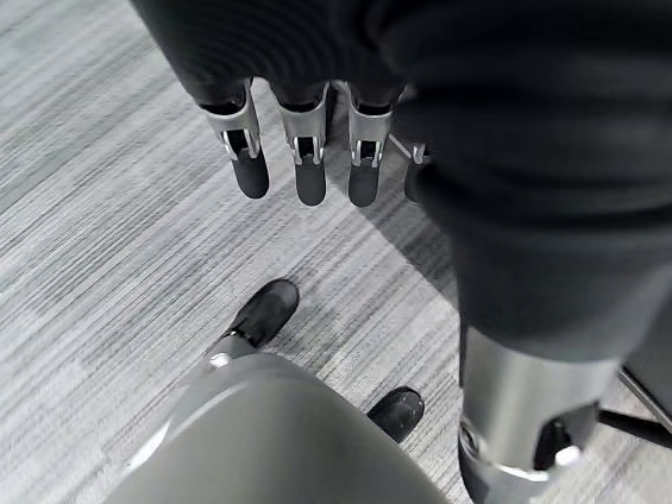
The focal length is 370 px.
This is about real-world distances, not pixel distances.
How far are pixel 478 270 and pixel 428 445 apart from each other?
59.6 cm

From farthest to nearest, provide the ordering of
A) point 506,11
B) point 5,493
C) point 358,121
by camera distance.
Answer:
point 5,493, point 358,121, point 506,11

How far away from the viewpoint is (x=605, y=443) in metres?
0.598

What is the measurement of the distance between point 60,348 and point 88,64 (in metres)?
0.460

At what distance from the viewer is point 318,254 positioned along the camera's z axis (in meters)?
0.618

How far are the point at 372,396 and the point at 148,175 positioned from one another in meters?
0.505

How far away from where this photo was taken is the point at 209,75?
0.300 feet

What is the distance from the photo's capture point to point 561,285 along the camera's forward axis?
65 mm

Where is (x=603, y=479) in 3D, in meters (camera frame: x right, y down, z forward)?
(0.450, 0.384, 0.586)

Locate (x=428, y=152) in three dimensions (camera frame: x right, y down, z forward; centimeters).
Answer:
(2.1, -2.2, 8.2)

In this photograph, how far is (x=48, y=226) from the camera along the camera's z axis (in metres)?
0.601

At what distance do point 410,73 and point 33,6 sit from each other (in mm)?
879

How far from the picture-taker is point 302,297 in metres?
0.603

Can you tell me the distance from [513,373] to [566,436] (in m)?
0.035

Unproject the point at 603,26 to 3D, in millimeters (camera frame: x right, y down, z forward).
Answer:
(33, -28, 45)

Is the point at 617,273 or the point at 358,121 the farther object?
the point at 358,121

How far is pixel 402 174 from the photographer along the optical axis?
65.6 cm

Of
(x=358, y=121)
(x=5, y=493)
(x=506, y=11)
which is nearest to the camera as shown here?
(x=506, y=11)

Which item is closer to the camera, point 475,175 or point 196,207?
point 475,175

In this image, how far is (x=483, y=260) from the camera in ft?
0.238

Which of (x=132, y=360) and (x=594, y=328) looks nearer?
(x=594, y=328)

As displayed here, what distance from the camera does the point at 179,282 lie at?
596mm

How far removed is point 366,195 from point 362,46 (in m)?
0.123
